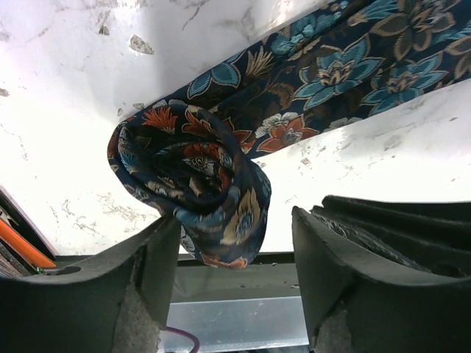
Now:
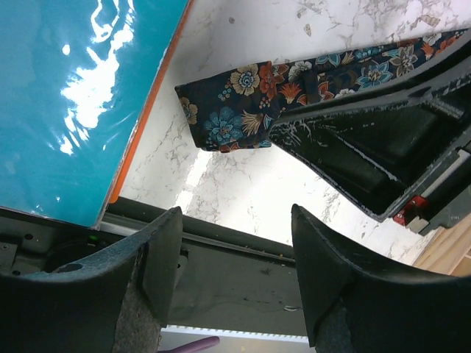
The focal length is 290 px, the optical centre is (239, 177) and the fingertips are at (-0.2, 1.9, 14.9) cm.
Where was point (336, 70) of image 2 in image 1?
[241, 93]
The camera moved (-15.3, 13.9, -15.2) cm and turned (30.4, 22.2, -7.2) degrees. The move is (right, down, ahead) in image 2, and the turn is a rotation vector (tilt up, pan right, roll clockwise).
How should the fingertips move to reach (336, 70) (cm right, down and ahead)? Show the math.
Match in image 1: (241, 93)
Lens distortion: small
Without the rotation = (241, 93) rotated by (-30.4, -22.2, 7.2) degrees = (122, 245)
Parallax in x = 122 - 336 = -214 px
Pixels from centre = 122 - 239 = -117 px
Depth = (focal length * move right - pixels from centre * move ahead) / parallax = (290 * (-15.3) - (-117) * (-15.2)) / (-214) = (-4437 - 1778.4) / (-214) = -6215.4 / (-214) = 29.0 cm
Right of the camera = (x - centre x) * depth / focal length = (336 - 239) * 29.0 / 290 = 9.7 cm
Down from the camera = (y - centre y) * depth / focal length = (70 - 177) * 29.0 / 290 = -10.7 cm
Offset = (right, down, depth) - fingertips = (9.7, -10.7, 29.0) - (-0.2, 1.9, 14.9) = (9.9, -12.6, 14.1) cm
Would the fingertips close on that exact spot? no
